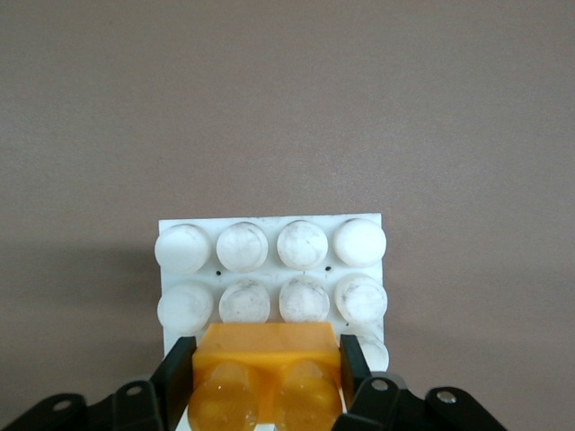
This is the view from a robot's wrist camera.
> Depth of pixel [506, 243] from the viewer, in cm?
21.3 centimetres
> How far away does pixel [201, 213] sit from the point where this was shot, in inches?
8.0 inches
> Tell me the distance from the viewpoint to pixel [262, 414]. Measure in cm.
13.5 centimetres
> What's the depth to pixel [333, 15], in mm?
204 millimetres
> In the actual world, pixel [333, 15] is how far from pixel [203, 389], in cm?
20.6 centimetres
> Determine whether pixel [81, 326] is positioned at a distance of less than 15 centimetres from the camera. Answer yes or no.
No
